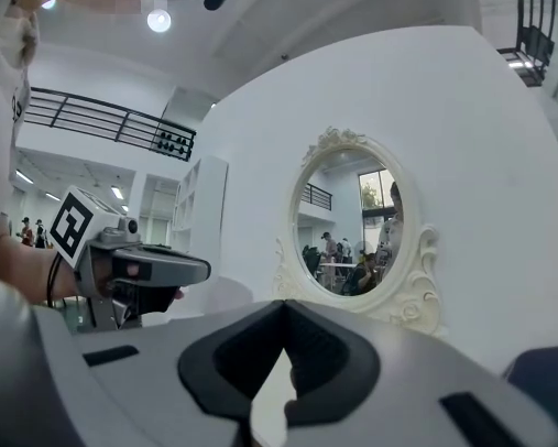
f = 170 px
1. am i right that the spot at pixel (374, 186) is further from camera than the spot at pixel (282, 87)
No.
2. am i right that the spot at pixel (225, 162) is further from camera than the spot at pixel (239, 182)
Yes.
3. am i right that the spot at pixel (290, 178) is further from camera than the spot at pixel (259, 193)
No.
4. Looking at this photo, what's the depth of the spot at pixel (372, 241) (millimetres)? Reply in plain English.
Seen from the camera, the spot at pixel (372, 241) lies at a depth of 502 mm.
